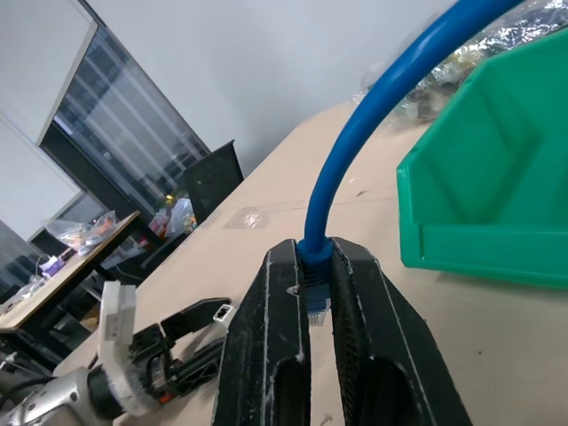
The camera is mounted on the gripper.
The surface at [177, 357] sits 377mm from the camera.
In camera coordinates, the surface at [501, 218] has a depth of 237mm.
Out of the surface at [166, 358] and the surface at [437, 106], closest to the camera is the surface at [166, 358].
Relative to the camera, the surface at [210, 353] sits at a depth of 298mm.
